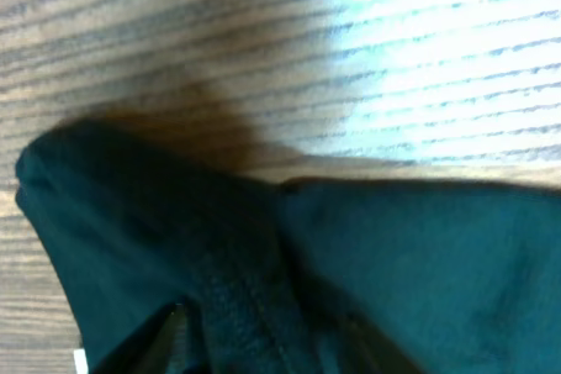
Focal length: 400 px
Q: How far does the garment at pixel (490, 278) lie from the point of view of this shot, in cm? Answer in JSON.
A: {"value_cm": 14.2}
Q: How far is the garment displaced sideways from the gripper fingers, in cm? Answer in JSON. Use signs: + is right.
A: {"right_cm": 8.1}
